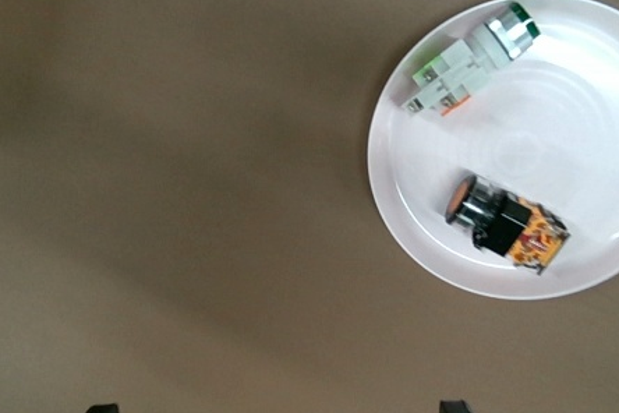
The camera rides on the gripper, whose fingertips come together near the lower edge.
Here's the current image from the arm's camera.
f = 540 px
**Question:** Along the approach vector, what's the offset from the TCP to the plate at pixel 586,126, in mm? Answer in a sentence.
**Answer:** The remaining forward travel before the fingers are even with the plate at pixel 586,126 is 168 millimeters.

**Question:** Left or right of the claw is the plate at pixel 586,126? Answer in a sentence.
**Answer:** The side of the gripper that the plate at pixel 586,126 is on is the right.

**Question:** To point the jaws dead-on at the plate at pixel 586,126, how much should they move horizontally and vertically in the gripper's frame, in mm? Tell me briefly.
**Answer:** Go 174 millimeters right and 94 millimeters up.

